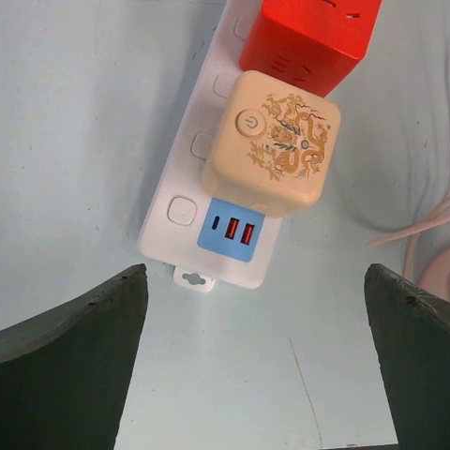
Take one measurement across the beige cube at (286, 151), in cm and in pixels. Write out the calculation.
Actual size: about 5.5 cm
Endpoints: (220, 128), (328, 166)
Size in the image = sqrt((328 - 220)^2 + (166 - 128)^2) = 114 px
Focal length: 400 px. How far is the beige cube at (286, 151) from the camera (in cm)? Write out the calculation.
Distance from the camera = focal length * actual size / size in the image = 400 * 5.5 / 114 = 19.3 cm
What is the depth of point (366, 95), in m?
0.30
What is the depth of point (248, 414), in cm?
26.2
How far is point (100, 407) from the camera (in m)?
0.11
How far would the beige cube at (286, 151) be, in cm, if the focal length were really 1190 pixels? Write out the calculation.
Distance from the camera = focal length * actual size / size in the image = 1190 * 5.5 / 114 = 57.4 cm
